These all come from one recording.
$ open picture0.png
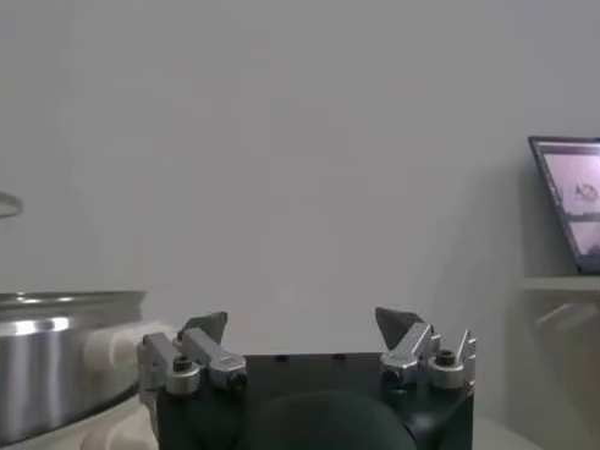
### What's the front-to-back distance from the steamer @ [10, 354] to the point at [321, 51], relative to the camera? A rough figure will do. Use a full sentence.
The depth of the point at [321, 51] exceeds that of the steamer @ [10, 354] by 49 cm.

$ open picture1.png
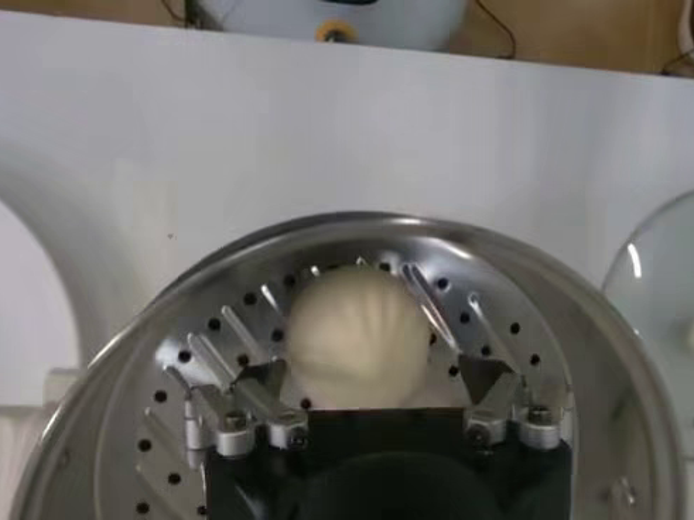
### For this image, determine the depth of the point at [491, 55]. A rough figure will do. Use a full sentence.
From the look of it, the point at [491, 55] is 114 cm from the camera.

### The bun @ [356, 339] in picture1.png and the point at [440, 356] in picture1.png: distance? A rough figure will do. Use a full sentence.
The distance of the bun @ [356, 339] in picture1.png from the point at [440, 356] in picture1.png is about 7 cm.

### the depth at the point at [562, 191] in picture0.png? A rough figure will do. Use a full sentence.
The point at [562, 191] in picture0.png lies at roughly 65 cm from the camera.

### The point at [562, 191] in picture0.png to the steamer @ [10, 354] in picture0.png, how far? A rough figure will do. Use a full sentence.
Taking depth into account, the point at [562, 191] in picture0.png and the steamer @ [10, 354] in picture0.png are 74 cm apart.

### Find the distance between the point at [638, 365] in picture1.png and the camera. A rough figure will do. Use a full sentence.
The range from the camera to the point at [638, 365] in picture1.png is 21 cm.

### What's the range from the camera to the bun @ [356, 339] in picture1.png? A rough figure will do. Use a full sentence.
Seen from the camera, the bun @ [356, 339] in picture1.png lies at a depth of 21 cm.

